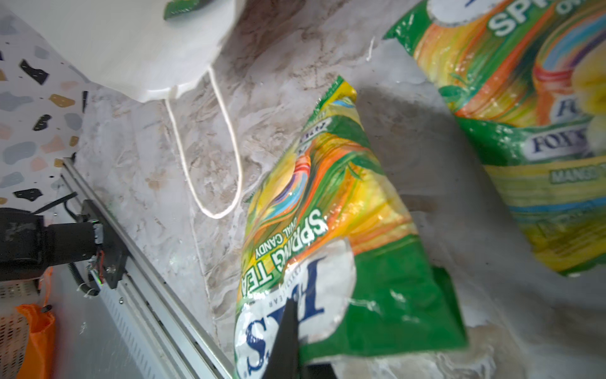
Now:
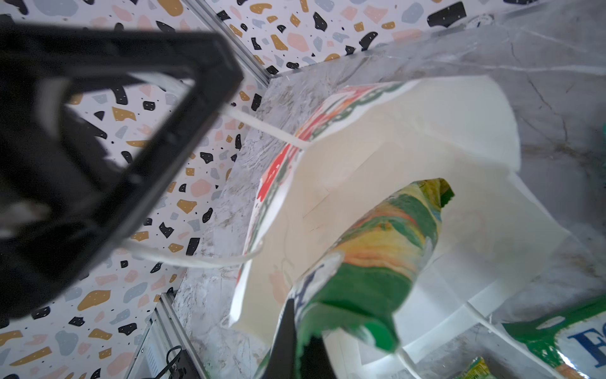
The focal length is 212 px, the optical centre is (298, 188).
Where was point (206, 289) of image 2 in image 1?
[101, 136]
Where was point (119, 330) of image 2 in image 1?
[16, 194]
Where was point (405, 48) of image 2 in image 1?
out of view
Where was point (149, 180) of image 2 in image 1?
moved
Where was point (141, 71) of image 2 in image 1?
moved
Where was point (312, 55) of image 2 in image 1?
out of view
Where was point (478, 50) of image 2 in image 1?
out of view
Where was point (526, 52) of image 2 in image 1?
out of view
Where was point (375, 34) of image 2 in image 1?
out of view
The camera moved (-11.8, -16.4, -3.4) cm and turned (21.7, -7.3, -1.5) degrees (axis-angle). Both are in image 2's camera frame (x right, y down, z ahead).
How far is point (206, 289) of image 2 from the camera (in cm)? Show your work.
Match in image 1: (101, 136)
Lens distortion: small, but non-square pixels can throw off triangulation
Estimated depth: about 52.1 cm
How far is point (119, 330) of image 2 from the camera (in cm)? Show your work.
Match in image 1: (16, 194)
Lens distortion: small, but non-square pixels can throw off triangulation
Estimated depth: about 57.9 cm
